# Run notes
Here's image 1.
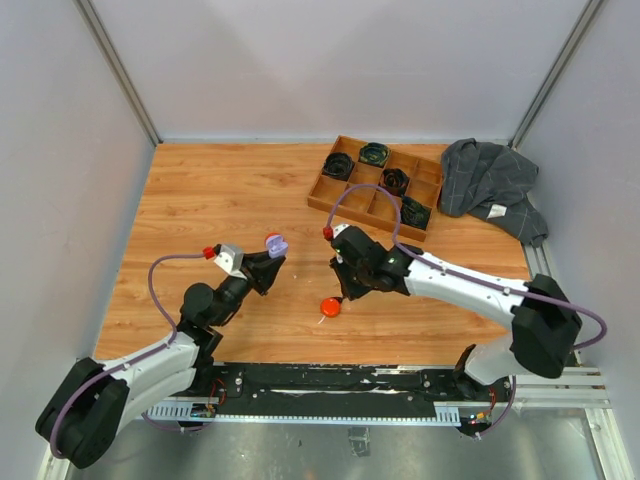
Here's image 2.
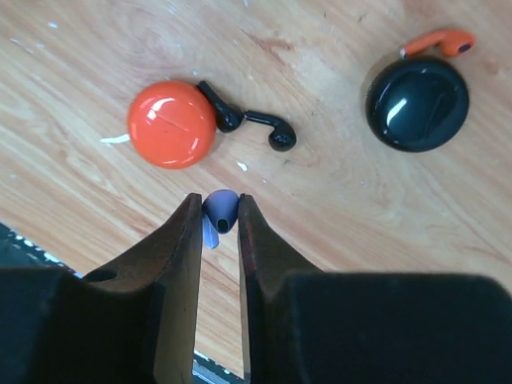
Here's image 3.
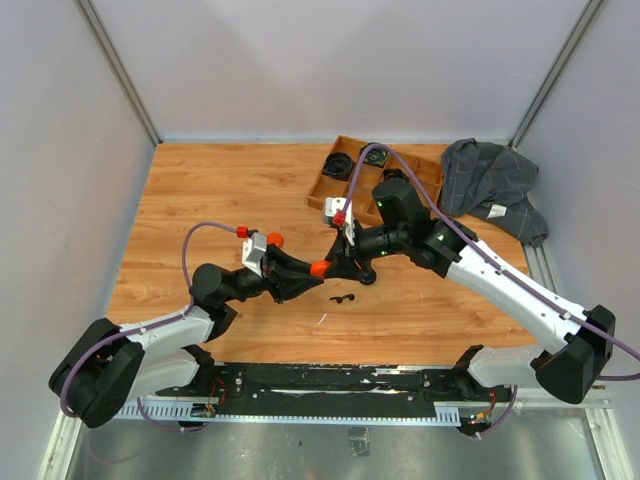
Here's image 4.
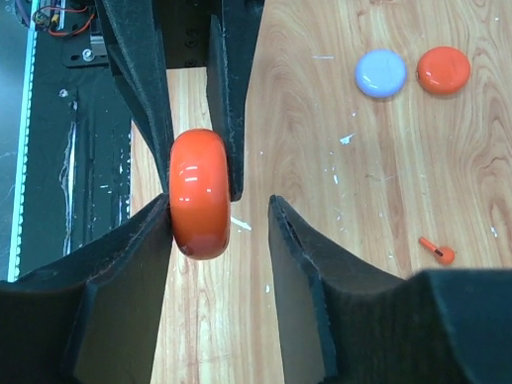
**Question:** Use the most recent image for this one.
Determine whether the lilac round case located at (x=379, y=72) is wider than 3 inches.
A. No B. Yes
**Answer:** A

